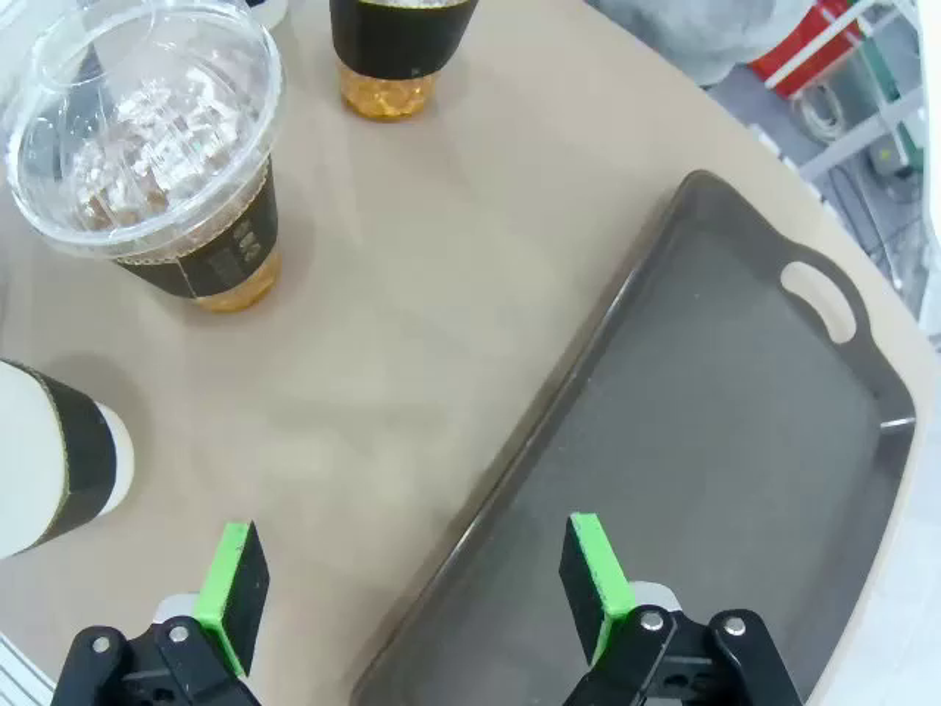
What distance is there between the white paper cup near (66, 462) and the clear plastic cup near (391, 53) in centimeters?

22.6

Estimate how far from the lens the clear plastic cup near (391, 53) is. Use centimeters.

22.2

